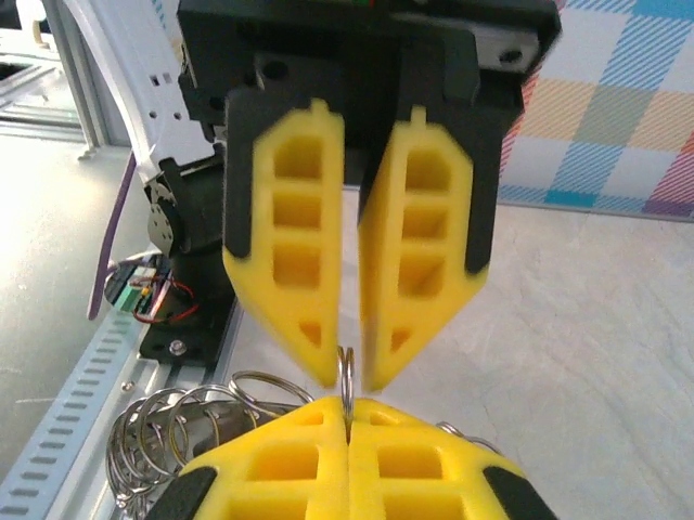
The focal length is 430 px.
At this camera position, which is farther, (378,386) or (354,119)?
(354,119)

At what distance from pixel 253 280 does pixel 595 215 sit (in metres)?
0.680

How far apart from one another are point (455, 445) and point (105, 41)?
0.368m

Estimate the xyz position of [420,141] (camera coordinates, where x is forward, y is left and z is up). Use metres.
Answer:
(0.096, -0.018, 0.027)

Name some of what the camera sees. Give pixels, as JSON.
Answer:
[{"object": "thin split ring", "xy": [347, 374]}]

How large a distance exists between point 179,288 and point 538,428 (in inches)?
13.74

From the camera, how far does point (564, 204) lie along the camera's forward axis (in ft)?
2.414

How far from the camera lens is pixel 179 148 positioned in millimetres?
339

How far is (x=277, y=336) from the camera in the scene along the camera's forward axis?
9.7cm

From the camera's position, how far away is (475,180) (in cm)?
9.7

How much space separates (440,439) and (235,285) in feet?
0.169

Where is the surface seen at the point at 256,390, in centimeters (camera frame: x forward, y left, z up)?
(36.3, 7.3, -11.0)

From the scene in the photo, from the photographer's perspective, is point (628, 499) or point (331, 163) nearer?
point (331, 163)

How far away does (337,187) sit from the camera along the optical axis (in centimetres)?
9.4

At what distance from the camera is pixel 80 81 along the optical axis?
0.599 m

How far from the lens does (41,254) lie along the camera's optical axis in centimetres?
46.8

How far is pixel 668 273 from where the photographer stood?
1.778 ft

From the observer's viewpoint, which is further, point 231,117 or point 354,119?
point 354,119
